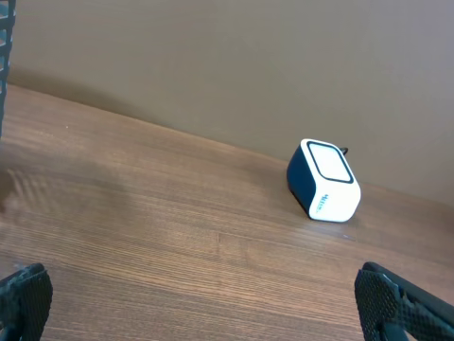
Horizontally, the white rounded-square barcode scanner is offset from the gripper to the right.
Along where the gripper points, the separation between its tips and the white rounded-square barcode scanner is 13 inches.
